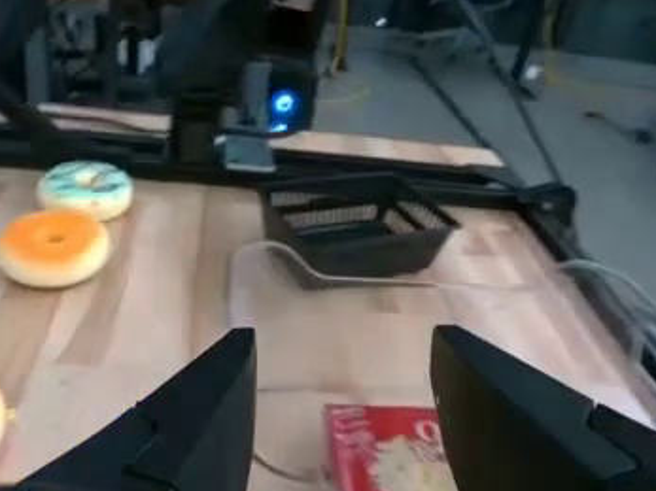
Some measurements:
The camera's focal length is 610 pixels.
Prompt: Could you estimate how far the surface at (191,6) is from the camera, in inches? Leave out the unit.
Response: 9.7

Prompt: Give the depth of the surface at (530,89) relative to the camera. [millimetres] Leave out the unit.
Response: 4540

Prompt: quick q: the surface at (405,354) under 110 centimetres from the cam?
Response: Yes

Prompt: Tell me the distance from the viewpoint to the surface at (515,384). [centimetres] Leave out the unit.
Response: 8.1

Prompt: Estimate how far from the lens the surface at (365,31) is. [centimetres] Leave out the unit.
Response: 474.9

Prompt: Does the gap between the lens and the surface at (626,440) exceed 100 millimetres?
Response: No

